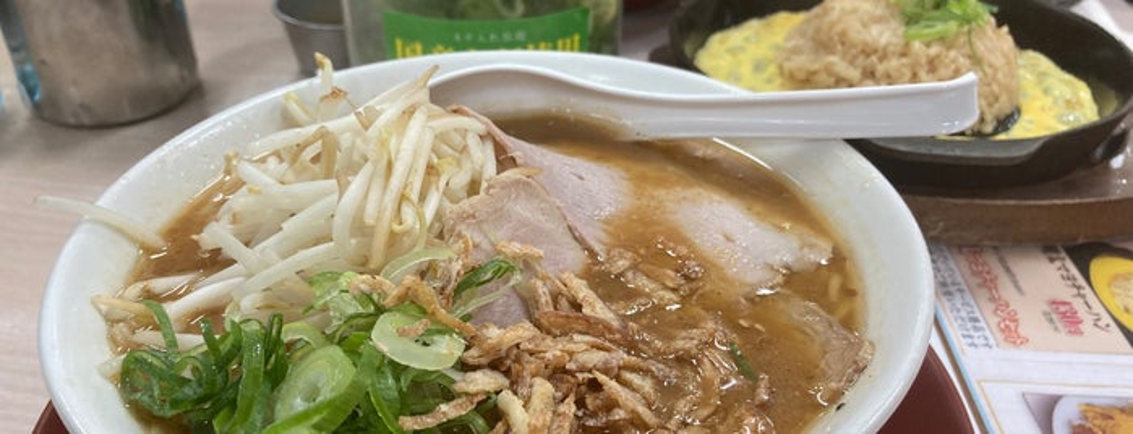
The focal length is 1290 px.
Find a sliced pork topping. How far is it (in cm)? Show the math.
Position in the image: (569, 185)
Edge pixels: (457, 107), (610, 216)
Size in the image = √((610 − 457)² + (216 − 107)²) = 188 px
Physical size ≈ 4.8 cm
Depth = focal length × physical size ÷ size in the image = 1290 × 4.8 ÷ 188 = 32.9 cm
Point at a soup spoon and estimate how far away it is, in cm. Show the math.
Position in the image: (722, 107)
Edge pixels: (430, 93), (974, 117)
Size in the image = √((974 − 430)² + (117 − 93)²) = 545 px
Physical size ≈ 14.4 cm
Depth = focal length × physical size ÷ size in the image = 1290 × 14.4 ÷ 545 = 34.1 cm
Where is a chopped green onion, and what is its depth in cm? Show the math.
Position in the image: (415, 345)
Edge pixels: (375, 329), (459, 357)
Size in the image = √((459 − 375)² + (357 − 329)²) = 89 px
Physical size ≈ 1.8 cm
Depth = focal length × physical size ÷ size in the image = 1290 × 1.8 ÷ 89 = 26.1 cm
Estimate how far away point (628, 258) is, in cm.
31.2
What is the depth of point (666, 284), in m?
0.305
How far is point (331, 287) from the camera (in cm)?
27.6
